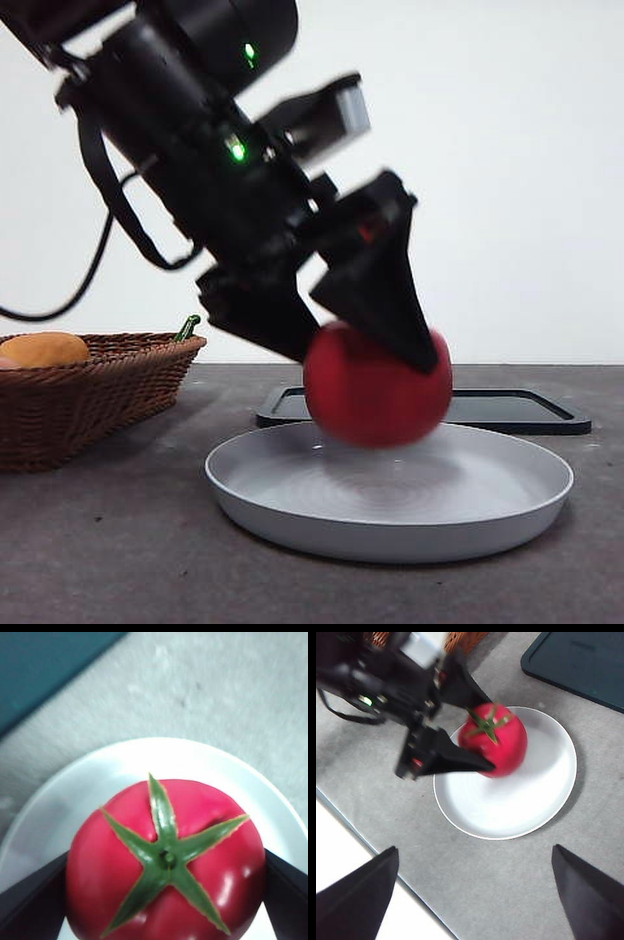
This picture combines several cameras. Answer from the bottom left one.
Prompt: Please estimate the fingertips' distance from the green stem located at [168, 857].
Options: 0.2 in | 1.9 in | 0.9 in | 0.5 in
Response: 0.9 in

